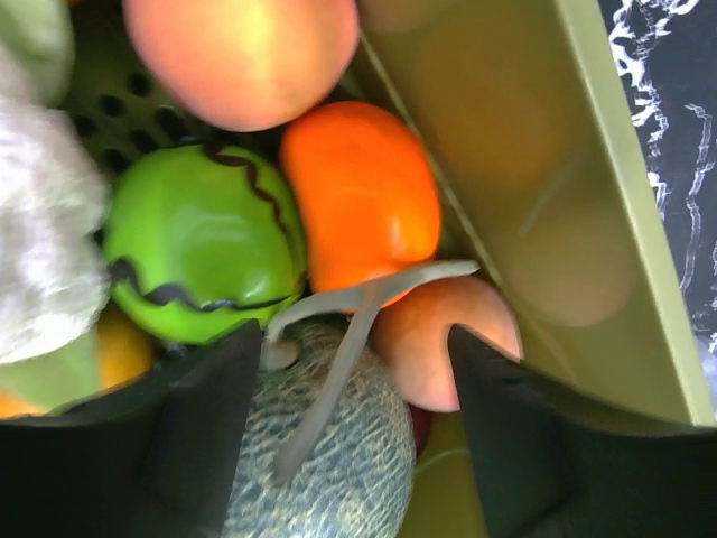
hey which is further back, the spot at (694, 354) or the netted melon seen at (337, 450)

the netted melon seen at (337, 450)

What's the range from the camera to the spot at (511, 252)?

0.178m

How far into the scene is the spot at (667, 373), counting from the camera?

0.125m

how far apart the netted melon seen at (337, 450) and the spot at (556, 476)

0.103m

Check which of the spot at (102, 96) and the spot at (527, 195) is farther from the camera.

the spot at (102, 96)

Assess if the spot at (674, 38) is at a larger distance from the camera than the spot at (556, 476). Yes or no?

yes

